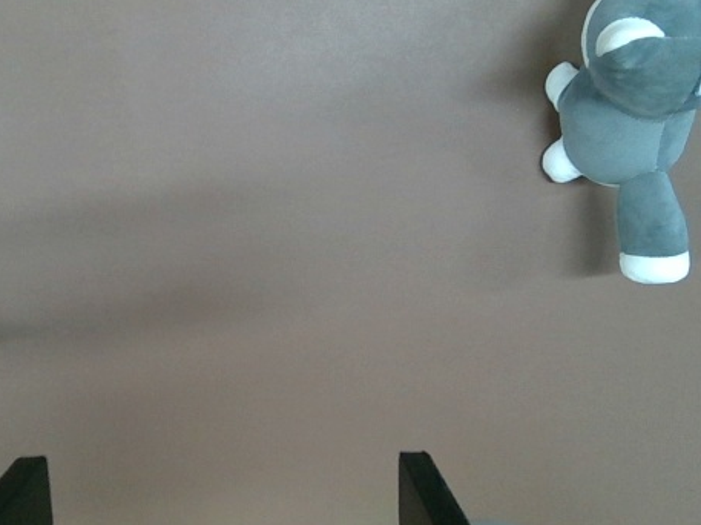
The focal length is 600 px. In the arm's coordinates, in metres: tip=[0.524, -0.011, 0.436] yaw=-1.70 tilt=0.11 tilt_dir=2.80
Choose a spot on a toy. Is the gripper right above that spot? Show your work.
Toy: pixel (668, 23)
Spot straight below the gripper: (259, 209)
Error right in the image ~ 0.289 m
Error up in the image ~ 0.151 m
Image right, in the arm's axes = (cos(yaw), sin(yaw)) = (cos(-1.70), sin(-1.70)) = (-0.129, -0.992)
Image up, in the arm's axes = (-sin(yaw), cos(yaw)) = (0.992, -0.129)
Move = error right * image right + error up * image up = 0.289 * (-0.129, -0.992) + 0.151 * (0.992, -0.129) = (0.113, -0.306) m
New position = tip + move = (0.524, -0.011) + (0.113, -0.306) = (0.637, -0.317) m
Length of the move = sqrt(0.113**2 + (-0.306)**2) = 0.326 m
Lined up (within 0.02 m)? 0.326 >= 0.02, so no
